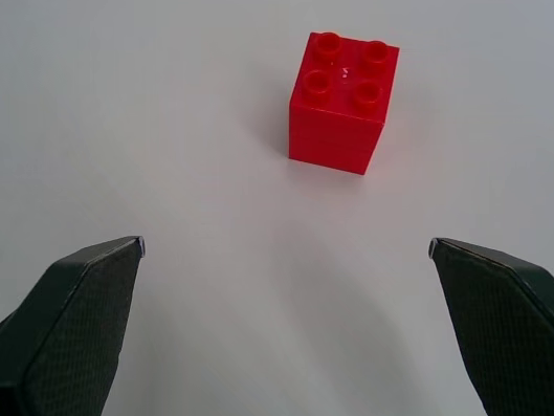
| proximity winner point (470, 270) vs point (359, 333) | point (470, 270) |
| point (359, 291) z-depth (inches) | 5.3 |
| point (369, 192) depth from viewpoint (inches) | 6.0 |
